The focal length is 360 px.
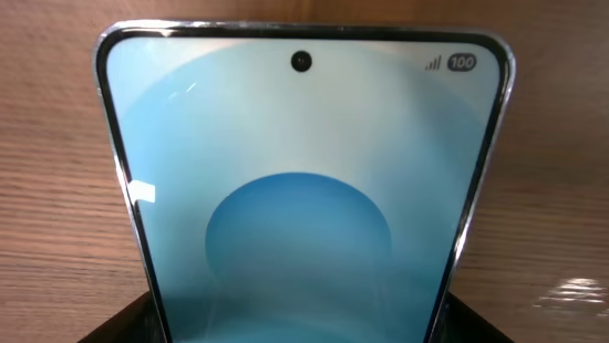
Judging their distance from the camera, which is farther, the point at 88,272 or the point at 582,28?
the point at 88,272

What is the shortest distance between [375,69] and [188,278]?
59 mm

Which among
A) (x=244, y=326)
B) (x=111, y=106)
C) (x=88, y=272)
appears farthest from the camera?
(x=88, y=272)

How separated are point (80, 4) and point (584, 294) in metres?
0.19

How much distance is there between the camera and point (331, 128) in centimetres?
6.5

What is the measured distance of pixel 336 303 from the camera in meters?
0.08

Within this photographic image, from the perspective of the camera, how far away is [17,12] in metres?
0.09

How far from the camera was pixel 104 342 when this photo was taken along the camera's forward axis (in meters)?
0.06

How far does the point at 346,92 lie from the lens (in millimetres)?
62

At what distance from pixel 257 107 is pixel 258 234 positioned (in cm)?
2.7

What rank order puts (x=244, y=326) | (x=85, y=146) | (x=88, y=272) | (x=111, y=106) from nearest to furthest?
(x=111, y=106), (x=244, y=326), (x=85, y=146), (x=88, y=272)

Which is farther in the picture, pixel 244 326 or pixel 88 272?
pixel 88 272

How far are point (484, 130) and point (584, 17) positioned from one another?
2.26 inches

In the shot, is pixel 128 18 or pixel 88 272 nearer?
pixel 128 18

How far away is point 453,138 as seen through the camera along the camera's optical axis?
66 millimetres

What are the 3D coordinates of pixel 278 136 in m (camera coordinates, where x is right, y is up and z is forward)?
(-0.005, 0.006, 0.065)

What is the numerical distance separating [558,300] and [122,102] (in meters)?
0.16

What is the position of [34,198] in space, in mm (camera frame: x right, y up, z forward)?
(-89, -9, 116)

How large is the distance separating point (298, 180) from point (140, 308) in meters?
0.05

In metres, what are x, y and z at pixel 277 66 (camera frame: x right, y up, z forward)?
(-0.005, 0.017, 0.060)

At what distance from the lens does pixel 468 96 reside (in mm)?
62

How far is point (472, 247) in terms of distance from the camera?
0.412 ft

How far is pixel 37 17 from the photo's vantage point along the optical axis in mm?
92
